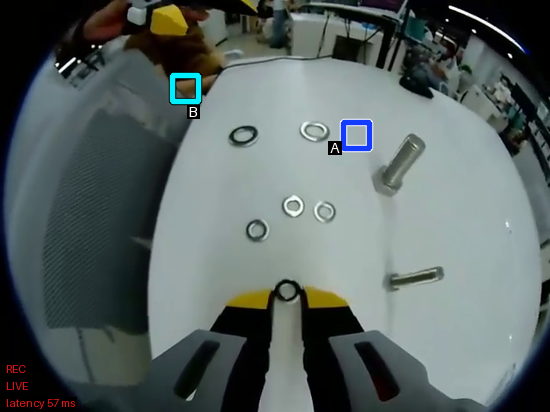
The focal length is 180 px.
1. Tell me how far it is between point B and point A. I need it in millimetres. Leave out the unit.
585
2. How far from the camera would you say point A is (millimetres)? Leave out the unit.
200
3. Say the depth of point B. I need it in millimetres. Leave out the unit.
454
